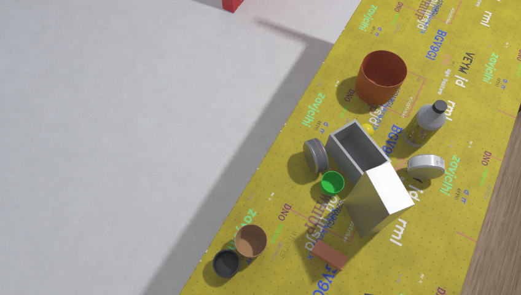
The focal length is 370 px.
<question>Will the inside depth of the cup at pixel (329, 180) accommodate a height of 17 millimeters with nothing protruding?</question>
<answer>Yes.</answer>
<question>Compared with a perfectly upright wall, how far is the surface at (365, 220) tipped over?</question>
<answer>0 degrees.</answer>
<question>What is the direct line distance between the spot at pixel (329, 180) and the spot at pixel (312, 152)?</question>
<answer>100 millimeters.</answer>
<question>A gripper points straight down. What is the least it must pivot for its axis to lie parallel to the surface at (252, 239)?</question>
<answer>90 degrees.</answer>
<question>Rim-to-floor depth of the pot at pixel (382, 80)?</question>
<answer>93 millimeters.</answer>
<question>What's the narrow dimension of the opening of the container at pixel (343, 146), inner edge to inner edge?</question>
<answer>68 millimeters.</answer>
